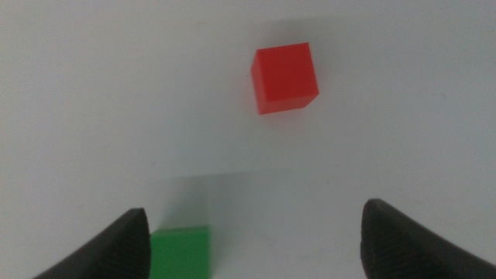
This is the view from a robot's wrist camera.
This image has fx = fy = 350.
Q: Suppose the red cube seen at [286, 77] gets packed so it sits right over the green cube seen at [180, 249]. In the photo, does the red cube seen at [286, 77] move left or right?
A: left
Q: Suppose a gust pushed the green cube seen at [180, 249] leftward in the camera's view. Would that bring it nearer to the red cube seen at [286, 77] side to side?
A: no
